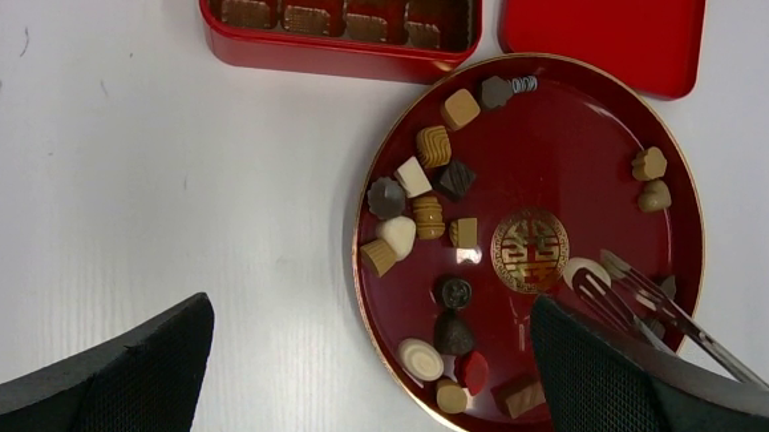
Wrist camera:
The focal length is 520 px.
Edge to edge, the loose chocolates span 2.4 cm.
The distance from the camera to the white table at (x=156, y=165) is 35.6 cm.
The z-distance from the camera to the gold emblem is 42.2 cm.
